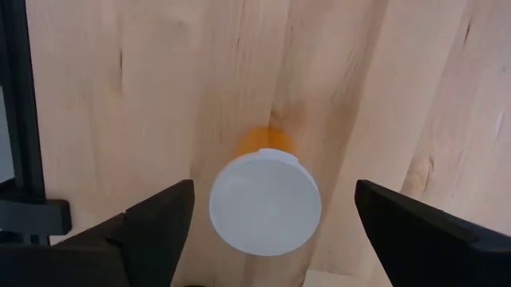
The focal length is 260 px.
- the orange bottle camera distance (cm): 9.9
- width of the orange bottle (cm): 4.3
